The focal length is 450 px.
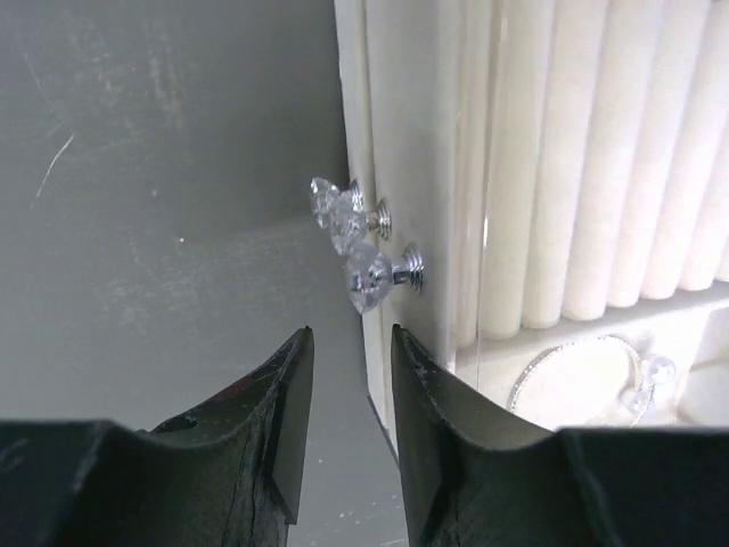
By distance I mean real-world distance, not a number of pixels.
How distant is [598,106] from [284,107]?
0.123 metres

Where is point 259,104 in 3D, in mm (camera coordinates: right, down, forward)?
(-40, -66, 170)

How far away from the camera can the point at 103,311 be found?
188 mm

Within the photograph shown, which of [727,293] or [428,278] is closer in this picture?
[428,278]

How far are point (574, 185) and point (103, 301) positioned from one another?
0.204 m

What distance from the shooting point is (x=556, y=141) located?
0.573ft

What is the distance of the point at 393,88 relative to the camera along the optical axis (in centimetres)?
13.3

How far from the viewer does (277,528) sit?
0.082m

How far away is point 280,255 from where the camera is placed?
0.654ft

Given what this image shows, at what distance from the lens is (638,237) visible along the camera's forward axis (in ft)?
0.698

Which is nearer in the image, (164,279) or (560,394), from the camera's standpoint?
(164,279)

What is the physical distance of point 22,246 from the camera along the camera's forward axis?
0.168 m

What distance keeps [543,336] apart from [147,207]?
7.48 inches

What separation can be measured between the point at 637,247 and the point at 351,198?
147 millimetres

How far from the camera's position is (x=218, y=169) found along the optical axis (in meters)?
0.176

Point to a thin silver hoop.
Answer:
[526, 372]

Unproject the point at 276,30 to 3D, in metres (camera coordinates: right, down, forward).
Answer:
(-0.032, -0.090, 0.161)

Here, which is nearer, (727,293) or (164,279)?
(164,279)
